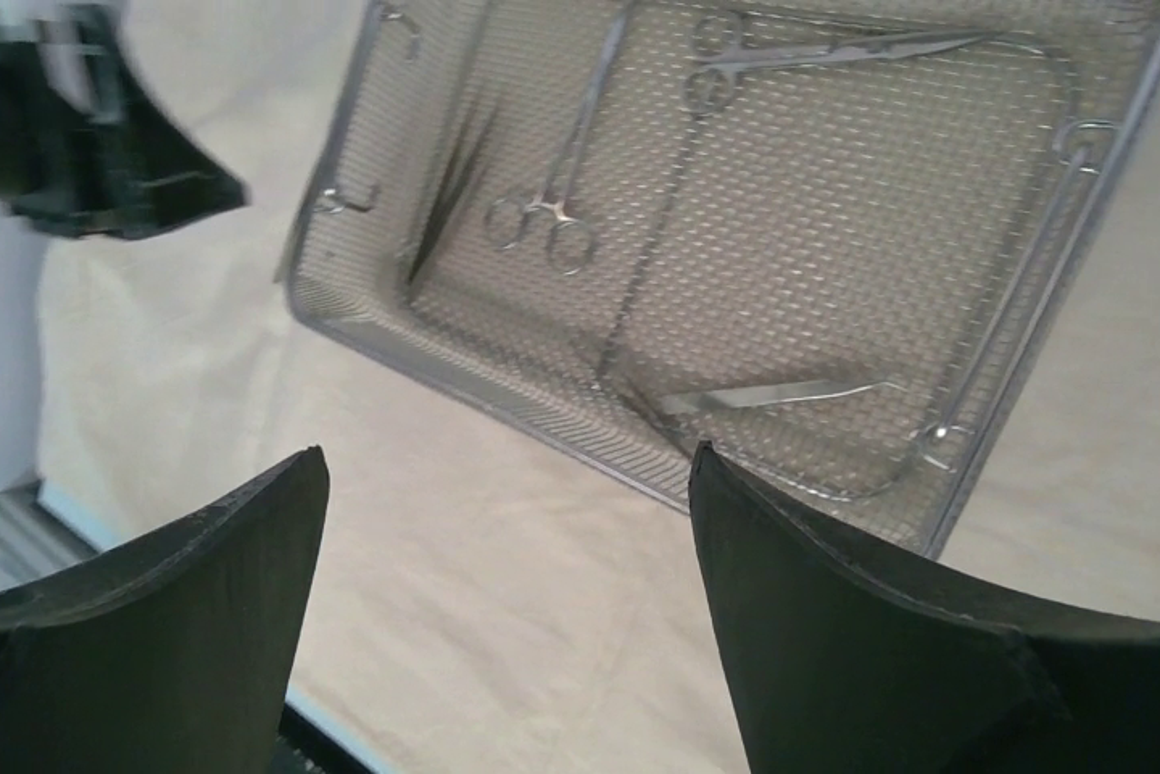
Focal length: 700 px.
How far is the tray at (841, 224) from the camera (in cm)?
33.6
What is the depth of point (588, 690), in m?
0.375
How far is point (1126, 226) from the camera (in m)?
0.271
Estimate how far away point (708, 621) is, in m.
0.346
